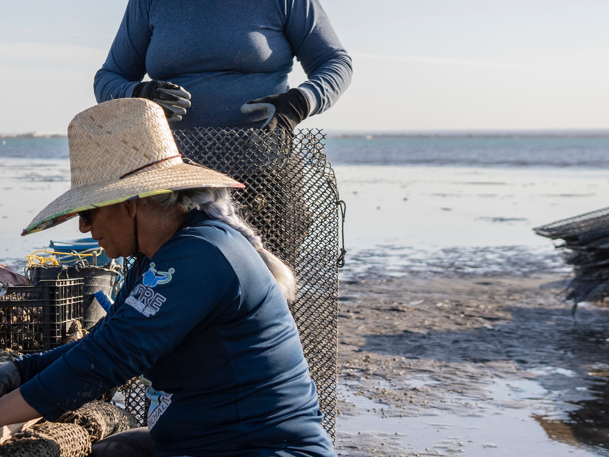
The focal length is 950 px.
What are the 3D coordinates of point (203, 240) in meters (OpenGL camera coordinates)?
(-0.34, -0.04, -3.18)

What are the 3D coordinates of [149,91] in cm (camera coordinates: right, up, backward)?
(-75, 67, -458)

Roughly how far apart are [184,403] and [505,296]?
10.0 metres

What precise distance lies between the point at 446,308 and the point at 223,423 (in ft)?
28.4

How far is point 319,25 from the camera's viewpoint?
499 cm

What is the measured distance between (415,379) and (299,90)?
413cm

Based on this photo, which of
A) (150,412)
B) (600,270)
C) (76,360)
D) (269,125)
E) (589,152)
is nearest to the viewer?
(76,360)

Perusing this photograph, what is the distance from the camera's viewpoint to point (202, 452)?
337 centimetres

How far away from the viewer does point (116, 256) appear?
3331 mm

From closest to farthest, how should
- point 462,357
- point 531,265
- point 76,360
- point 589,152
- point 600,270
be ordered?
point 76,360 → point 462,357 → point 600,270 → point 531,265 → point 589,152

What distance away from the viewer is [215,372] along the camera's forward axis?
3287 millimetres

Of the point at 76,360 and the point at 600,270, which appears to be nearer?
the point at 76,360

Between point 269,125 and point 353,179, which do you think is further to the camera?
point 353,179

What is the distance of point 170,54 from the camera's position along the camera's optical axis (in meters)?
4.84

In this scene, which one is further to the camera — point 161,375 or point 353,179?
point 353,179

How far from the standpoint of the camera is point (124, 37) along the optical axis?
510 cm

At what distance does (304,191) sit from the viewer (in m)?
5.00

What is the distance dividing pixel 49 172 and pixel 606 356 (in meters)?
31.1

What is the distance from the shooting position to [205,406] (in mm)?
3339

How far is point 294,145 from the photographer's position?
4.90m

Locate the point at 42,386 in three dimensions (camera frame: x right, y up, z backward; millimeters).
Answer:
(-856, -519, -3043)

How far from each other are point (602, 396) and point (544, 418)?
40.6 inches

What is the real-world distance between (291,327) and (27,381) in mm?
968
